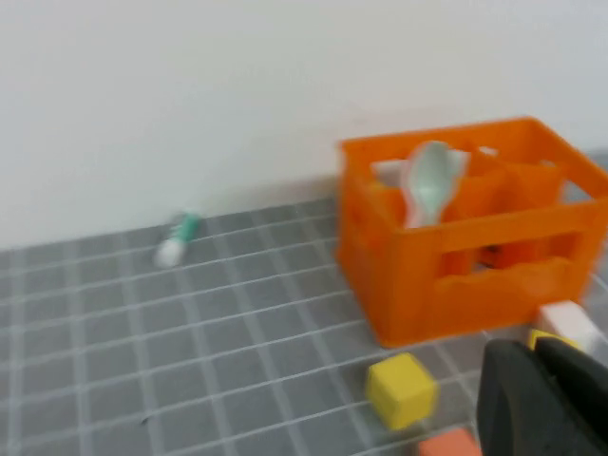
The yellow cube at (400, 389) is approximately 5 centimeters in width.
